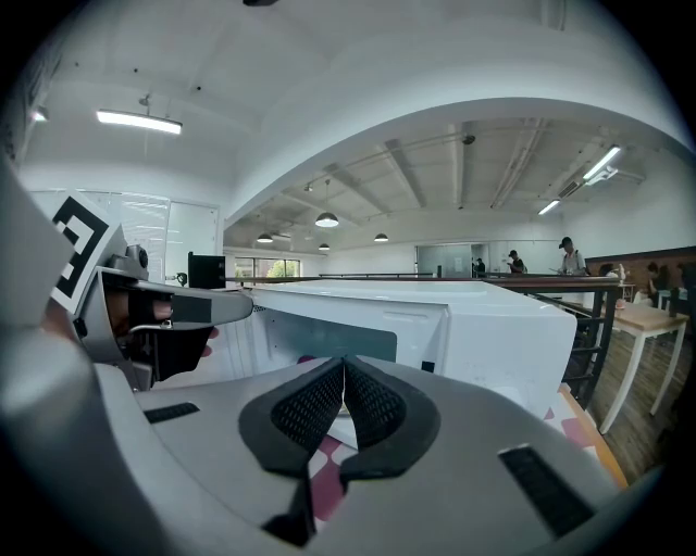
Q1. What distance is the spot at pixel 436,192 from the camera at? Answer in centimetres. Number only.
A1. 430.7

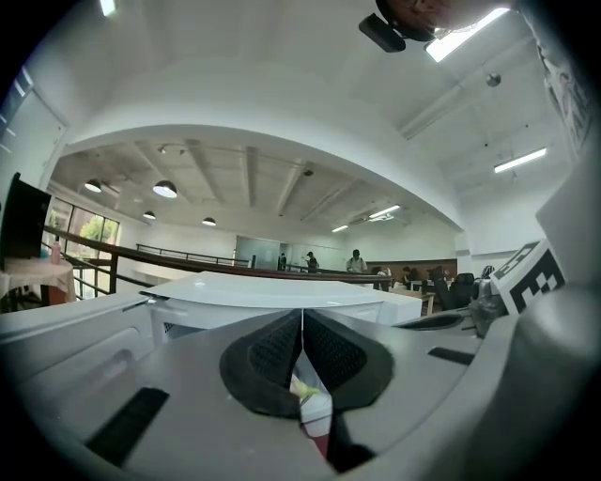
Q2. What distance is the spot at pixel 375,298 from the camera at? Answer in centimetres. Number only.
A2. 23.9

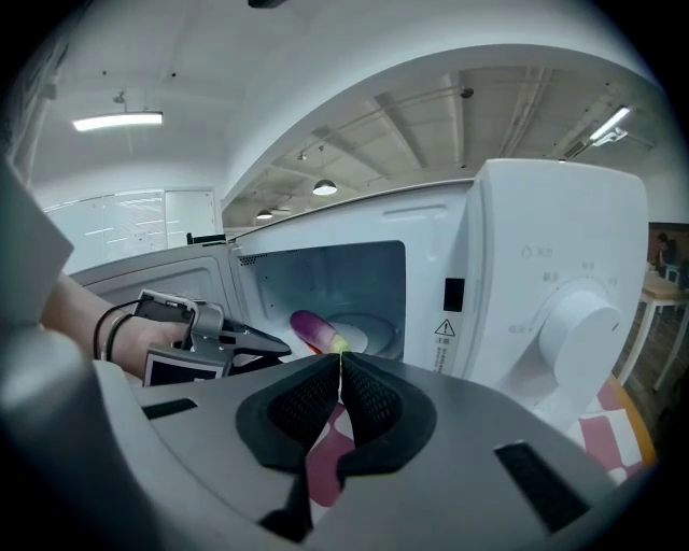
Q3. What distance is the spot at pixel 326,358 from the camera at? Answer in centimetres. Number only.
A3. 9.6

